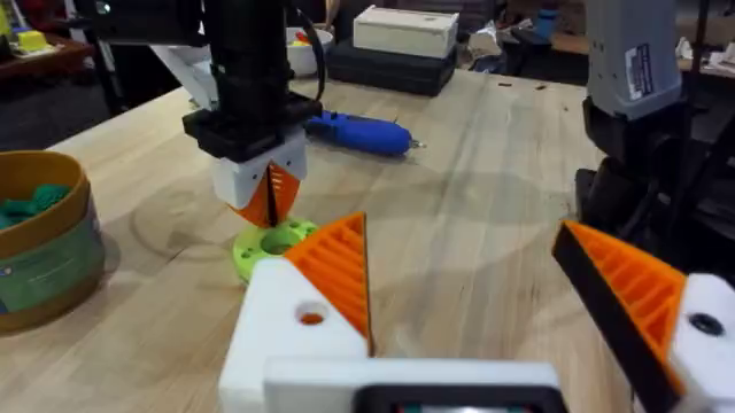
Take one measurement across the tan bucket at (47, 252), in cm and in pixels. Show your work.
True span ~ 14.7 cm
Edge pixels: (52, 152), (52, 319)
Apparent span = 319 - 152 = 167 px
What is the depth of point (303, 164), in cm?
40.9
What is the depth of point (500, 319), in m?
0.361
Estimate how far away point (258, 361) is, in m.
0.115
